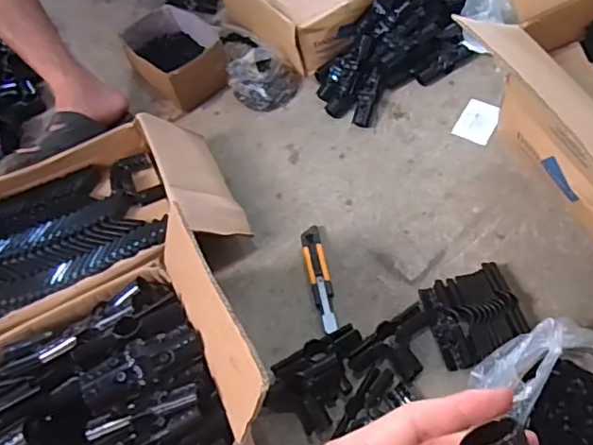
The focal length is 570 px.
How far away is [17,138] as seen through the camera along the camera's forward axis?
115.5cm

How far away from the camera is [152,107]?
1.164m

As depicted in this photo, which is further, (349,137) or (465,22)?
(349,137)

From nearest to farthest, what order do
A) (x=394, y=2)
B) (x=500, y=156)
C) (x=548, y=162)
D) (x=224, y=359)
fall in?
(x=224, y=359) → (x=548, y=162) → (x=500, y=156) → (x=394, y=2)

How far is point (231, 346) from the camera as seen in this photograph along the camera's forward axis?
62.6cm

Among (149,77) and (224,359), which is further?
(149,77)

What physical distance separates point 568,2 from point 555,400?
548 millimetres

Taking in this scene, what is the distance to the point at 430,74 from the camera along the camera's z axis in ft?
3.575

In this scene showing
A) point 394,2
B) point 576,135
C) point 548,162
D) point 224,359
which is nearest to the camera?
point 576,135

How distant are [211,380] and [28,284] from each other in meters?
0.382

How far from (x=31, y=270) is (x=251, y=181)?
0.373 meters

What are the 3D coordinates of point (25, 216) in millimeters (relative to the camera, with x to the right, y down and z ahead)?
(-442, -11, 979)

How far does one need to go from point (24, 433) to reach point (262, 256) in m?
0.414

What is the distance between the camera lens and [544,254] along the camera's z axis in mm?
856

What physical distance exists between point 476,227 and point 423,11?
17.77 inches

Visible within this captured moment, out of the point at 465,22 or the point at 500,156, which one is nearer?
the point at 465,22

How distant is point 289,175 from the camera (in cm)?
102.9

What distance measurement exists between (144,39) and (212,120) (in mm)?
258

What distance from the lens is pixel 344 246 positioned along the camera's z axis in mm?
919

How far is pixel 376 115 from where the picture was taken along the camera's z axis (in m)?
1.052

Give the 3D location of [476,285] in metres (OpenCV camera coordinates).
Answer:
(0.266, 0.094, 0.820)

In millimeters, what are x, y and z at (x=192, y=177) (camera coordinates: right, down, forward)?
(-165, -73, 923)

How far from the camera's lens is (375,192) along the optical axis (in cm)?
96.9
